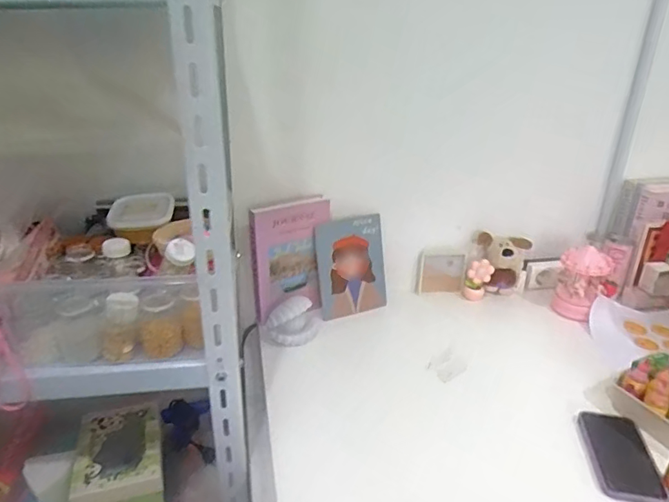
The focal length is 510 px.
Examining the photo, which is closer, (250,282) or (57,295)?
(57,295)

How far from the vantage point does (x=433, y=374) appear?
0.884 meters

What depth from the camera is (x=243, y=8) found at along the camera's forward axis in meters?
0.838

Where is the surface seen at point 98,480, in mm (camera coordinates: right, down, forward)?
(-356, 345, 749)

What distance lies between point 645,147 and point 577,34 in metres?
0.487

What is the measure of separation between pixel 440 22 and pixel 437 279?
51.2 centimetres

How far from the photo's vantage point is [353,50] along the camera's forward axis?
991mm

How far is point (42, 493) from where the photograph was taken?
0.743 meters

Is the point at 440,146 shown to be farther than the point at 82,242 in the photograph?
Yes

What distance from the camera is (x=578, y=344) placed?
0.969m

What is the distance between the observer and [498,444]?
78.3 centimetres

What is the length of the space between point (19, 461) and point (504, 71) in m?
1.139

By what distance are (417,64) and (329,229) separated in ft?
1.242

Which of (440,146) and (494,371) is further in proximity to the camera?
(440,146)

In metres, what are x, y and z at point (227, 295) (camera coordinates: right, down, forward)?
(-0.133, 0.055, 0.625)

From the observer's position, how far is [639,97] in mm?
1016

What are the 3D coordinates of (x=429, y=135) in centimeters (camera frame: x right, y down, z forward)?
(20.2, -24.7, 110.8)

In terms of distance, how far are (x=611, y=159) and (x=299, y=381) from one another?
776 millimetres

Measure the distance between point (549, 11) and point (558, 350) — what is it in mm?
629

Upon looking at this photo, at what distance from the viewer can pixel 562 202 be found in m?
1.136

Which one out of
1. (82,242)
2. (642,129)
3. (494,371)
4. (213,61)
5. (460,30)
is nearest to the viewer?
(213,61)

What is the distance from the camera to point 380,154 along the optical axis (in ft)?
3.605

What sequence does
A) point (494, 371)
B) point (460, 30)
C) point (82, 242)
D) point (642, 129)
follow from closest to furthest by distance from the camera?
1. point (82, 242)
2. point (494, 371)
3. point (460, 30)
4. point (642, 129)
